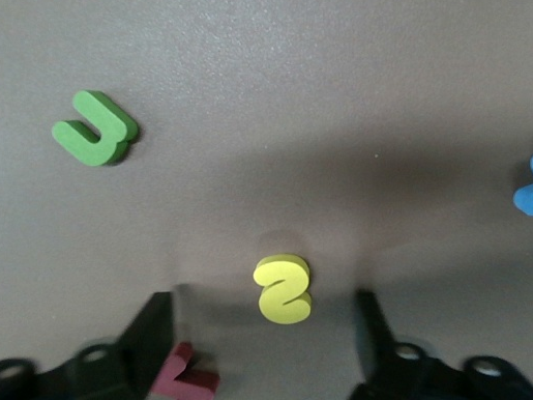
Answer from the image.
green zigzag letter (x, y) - green zigzag letter not found
